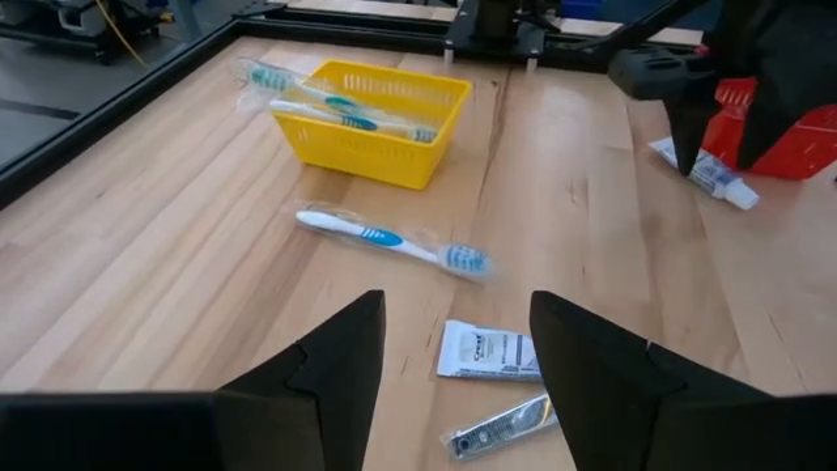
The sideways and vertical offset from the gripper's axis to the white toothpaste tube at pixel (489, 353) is 30mm to the right and 95mm down.
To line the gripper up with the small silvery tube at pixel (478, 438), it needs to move 19mm to the right.
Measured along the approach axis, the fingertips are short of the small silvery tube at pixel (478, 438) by 76mm.
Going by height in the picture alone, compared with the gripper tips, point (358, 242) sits higher.
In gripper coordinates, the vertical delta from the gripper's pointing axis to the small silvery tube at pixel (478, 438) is 119mm down.
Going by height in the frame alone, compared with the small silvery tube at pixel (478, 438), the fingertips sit higher.
